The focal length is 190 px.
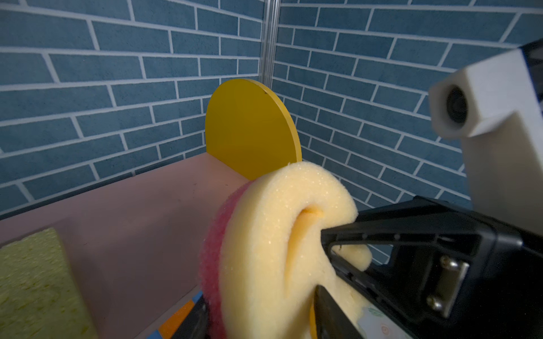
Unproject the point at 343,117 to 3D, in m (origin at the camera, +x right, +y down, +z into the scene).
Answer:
(0.215, -0.172, 0.515)

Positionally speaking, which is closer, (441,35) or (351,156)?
(441,35)

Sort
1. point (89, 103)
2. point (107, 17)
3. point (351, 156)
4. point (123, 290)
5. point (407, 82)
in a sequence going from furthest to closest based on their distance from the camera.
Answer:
point (351, 156) → point (407, 82) → point (89, 103) → point (107, 17) → point (123, 290)

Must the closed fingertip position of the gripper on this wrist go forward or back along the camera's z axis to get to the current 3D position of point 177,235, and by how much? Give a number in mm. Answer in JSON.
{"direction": "forward", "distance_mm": 120}

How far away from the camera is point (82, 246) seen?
0.628ft

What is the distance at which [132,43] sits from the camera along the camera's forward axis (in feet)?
1.09

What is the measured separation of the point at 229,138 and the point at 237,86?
7.9 cm

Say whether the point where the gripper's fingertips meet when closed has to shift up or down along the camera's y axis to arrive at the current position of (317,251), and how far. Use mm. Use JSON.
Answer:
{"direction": "up", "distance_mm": 21}

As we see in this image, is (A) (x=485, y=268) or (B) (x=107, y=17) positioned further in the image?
(B) (x=107, y=17)

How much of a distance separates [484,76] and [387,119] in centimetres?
43.5

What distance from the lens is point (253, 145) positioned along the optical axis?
0.28 m

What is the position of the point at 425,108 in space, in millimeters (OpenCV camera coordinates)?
(342, -152, 403)

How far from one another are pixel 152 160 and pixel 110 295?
0.35 m

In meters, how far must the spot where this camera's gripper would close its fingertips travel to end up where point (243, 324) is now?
0.03

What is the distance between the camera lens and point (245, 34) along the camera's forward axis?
50.5 cm

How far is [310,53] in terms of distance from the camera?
51.0cm

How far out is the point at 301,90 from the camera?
564 millimetres

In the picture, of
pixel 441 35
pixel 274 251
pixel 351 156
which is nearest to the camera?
pixel 274 251

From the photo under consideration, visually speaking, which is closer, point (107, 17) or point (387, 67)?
point (107, 17)

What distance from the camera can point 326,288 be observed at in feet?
0.30

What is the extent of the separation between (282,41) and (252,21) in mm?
98

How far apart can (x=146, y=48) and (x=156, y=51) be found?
0.73 inches

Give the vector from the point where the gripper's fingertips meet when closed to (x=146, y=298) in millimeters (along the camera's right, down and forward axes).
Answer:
(-100, 38, 67)

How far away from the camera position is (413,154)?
0.45 meters

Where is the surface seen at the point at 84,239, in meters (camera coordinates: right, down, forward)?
(-0.186, 0.052, 0.197)

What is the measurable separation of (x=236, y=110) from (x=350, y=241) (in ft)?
0.78

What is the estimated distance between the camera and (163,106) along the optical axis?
1.369 ft
